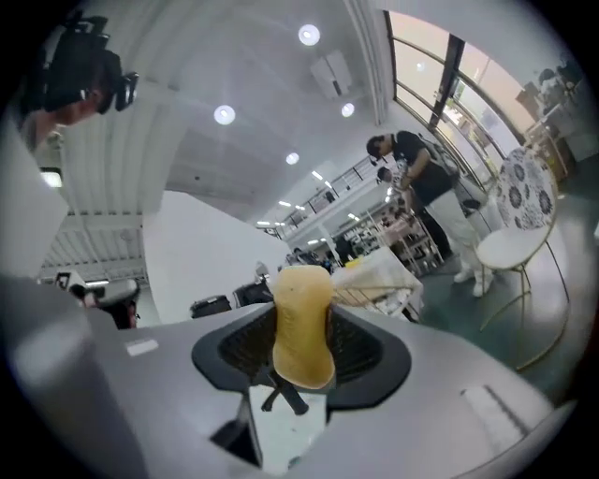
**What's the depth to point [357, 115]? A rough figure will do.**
463 cm

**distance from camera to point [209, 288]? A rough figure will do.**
214 cm

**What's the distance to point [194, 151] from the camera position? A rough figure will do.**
374 cm

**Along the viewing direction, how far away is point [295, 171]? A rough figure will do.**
680 cm

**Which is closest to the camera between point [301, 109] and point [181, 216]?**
Point [181, 216]

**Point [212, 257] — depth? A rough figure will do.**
255 cm

